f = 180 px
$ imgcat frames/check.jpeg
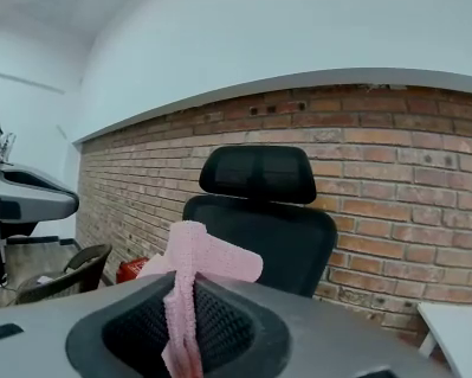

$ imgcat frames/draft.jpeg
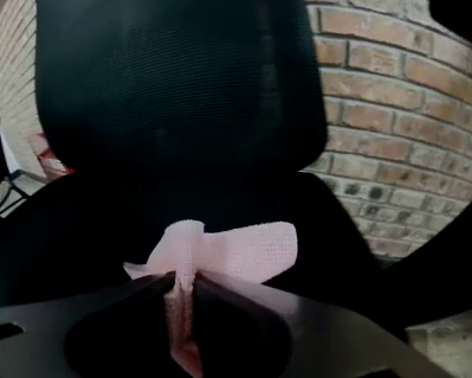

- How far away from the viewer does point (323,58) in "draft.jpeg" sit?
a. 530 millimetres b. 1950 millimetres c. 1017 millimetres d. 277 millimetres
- d.
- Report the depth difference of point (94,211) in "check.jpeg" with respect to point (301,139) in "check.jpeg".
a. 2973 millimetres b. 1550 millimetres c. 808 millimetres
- c.
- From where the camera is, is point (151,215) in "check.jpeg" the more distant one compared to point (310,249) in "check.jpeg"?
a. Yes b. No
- a.
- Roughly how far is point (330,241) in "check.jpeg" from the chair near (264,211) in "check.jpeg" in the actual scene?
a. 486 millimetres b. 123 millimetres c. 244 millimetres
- c.
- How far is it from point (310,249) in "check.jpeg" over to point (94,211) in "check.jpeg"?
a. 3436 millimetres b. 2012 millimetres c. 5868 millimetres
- b.
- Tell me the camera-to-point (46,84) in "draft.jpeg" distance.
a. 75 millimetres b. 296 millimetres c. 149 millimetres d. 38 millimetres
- c.
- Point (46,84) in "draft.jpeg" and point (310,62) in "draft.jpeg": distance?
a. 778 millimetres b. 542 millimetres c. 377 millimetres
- c.
